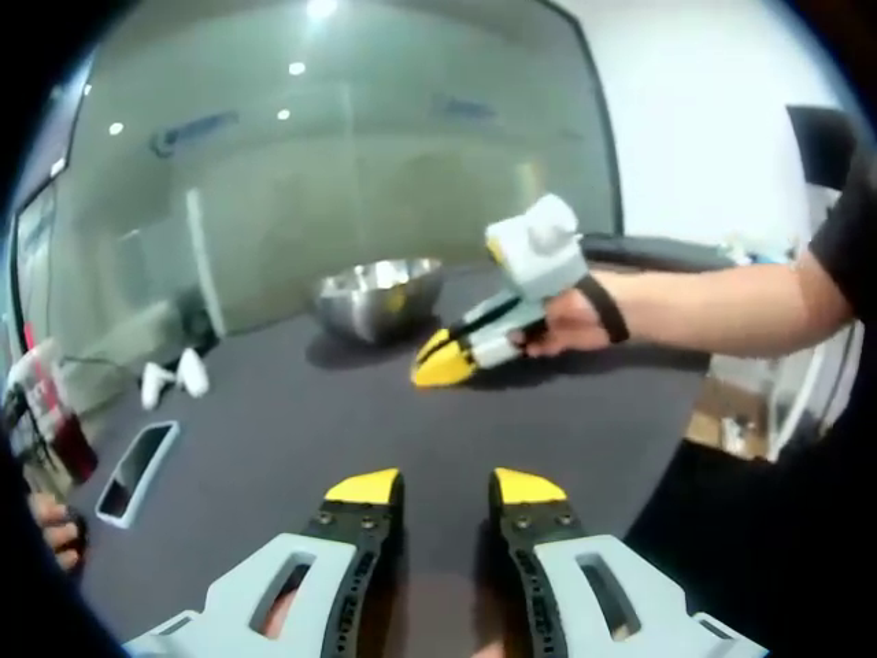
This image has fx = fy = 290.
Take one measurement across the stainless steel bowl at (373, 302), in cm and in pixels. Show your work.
Real size ≈ 15.5 cm
Edges: (313, 307), (436, 298)
Apparent size = √((436 - 313)² + (307 - 298)²) = 123 px
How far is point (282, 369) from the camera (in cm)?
35.0
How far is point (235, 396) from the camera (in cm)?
29.2
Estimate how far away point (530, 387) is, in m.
0.252
